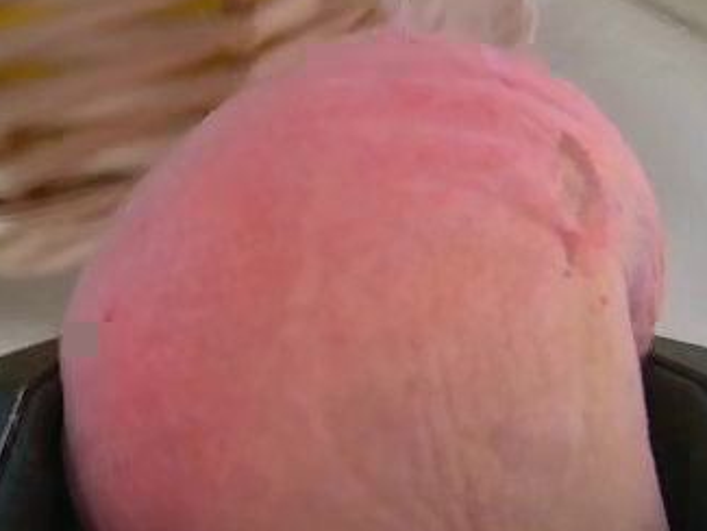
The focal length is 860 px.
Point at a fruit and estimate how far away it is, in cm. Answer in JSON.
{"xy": [373, 431], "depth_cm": 6.3}
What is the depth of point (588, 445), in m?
0.06
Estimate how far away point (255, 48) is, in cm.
12.0
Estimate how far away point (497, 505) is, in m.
0.06
